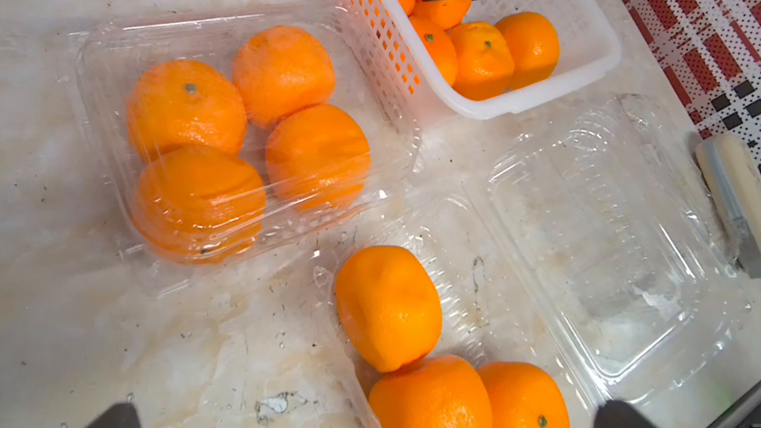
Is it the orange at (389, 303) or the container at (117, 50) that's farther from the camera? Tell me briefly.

Looks like the container.

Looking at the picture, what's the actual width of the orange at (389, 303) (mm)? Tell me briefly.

Best guess: 61 mm.

